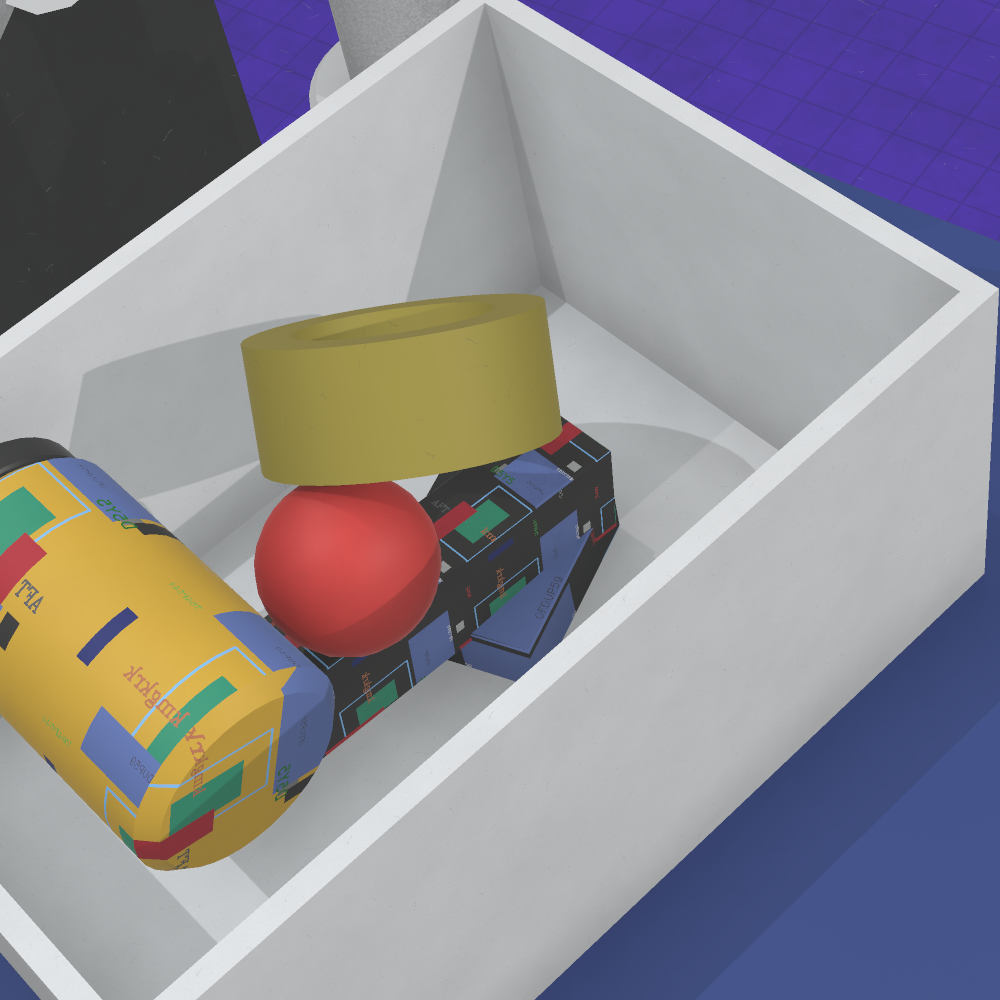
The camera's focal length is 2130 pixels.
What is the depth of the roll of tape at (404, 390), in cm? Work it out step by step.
Actual size ≈ 10.8 cm
Opposite edges: (252, 412), (553, 369)
Apparent size = √((553 - 252)² + (412 - 369)²) = 304 px
Distance = focal length × actual size / apparent size = 2130 × 10.8 / 304 = 75.7 cm
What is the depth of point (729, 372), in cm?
89.2
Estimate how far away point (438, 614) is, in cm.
81.4
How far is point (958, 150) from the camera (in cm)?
194.2
